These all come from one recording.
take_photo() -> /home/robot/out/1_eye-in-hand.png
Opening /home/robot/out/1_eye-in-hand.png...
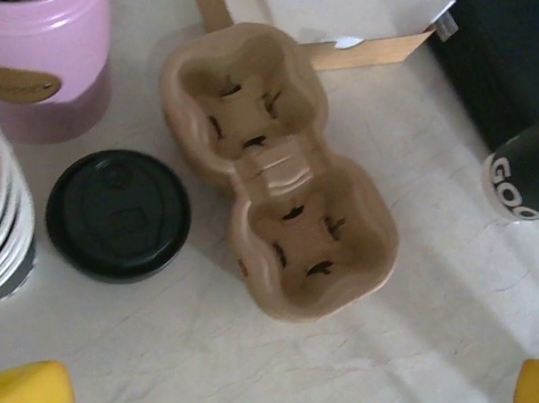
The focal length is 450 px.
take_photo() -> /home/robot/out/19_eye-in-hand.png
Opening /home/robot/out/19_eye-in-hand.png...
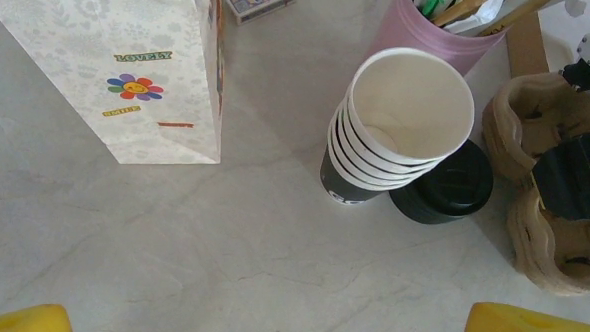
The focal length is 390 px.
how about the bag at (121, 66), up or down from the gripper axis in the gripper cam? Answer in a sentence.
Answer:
The answer is up.
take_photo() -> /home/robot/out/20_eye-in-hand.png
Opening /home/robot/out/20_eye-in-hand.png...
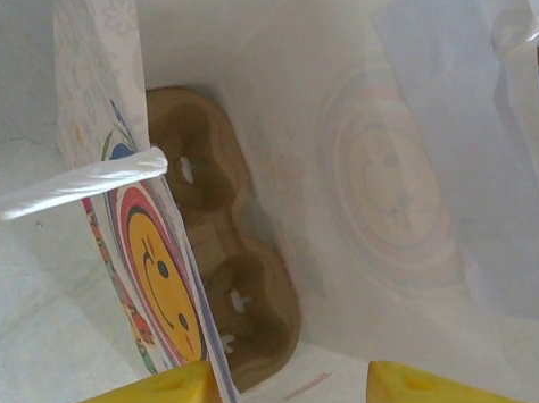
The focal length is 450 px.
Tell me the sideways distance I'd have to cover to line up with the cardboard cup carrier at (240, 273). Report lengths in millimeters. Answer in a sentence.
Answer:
It comes to 36 mm left.
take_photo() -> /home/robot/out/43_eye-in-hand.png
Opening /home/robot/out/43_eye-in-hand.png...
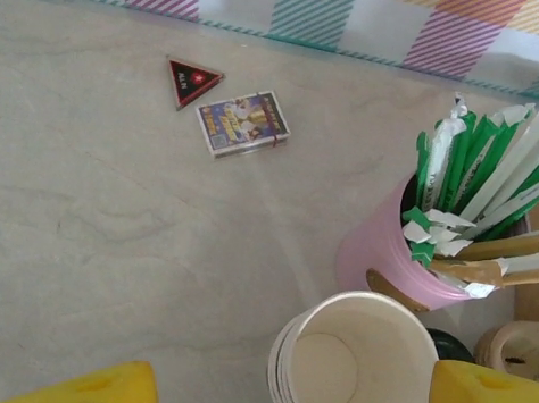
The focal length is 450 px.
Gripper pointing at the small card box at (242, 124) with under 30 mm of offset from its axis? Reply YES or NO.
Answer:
NO.
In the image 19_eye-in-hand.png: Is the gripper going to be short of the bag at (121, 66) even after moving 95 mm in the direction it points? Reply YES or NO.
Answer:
YES.
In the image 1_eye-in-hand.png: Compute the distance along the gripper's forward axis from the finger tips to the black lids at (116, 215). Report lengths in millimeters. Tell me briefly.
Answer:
183 mm in the pointing direction.
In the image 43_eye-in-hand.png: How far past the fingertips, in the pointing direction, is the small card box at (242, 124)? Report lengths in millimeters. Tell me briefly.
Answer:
About 397 mm along the axis.
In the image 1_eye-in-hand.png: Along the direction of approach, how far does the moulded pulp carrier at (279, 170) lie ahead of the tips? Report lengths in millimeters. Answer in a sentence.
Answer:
I'd say 222 mm.
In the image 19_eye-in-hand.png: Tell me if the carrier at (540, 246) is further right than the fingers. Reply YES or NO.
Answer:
YES.
